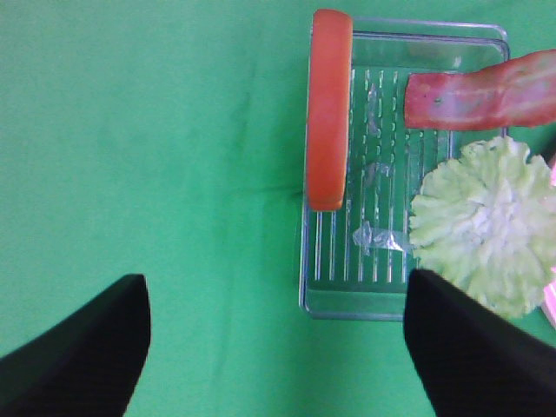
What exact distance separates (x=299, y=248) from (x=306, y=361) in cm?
8.6

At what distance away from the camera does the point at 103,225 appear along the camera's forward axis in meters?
0.320

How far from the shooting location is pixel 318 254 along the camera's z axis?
32.7cm

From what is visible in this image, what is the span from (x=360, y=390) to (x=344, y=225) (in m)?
0.125

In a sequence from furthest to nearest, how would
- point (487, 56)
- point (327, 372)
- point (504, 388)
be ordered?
1. point (327, 372)
2. point (487, 56)
3. point (504, 388)

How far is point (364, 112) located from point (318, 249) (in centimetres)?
11.2

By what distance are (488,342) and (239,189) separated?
255 mm

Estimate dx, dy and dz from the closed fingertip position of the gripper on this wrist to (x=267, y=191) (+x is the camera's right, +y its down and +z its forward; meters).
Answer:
(-0.007, -0.030, 0.206)

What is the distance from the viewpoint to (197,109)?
1.068 feet

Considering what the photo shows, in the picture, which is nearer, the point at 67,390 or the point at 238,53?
the point at 67,390

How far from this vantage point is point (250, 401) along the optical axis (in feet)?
1.059

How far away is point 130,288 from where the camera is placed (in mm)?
105

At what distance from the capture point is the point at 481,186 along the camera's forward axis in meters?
0.299

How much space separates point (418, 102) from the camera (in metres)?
0.329

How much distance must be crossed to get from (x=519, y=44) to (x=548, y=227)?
6.42 inches

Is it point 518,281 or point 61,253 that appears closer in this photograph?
point 518,281

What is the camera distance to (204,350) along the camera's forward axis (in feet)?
1.054

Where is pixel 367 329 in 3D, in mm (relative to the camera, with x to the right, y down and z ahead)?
(69, 107, 328)

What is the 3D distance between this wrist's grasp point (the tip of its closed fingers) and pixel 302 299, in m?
0.212

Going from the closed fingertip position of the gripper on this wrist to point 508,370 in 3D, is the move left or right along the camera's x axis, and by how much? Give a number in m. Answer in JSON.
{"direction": "right", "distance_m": 0.039}

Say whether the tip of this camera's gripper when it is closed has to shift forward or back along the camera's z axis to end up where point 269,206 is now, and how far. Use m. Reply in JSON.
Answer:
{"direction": "forward", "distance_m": 0.206}

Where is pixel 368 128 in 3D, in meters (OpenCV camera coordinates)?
(0.071, -0.047, 0.332)

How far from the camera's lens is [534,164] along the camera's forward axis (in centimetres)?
26.2

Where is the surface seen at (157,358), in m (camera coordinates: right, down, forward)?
(-0.088, 0.125, 0.319)

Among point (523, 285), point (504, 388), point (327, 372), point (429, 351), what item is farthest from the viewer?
point (327, 372)

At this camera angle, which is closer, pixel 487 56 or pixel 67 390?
pixel 67 390

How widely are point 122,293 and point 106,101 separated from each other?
0.255 metres
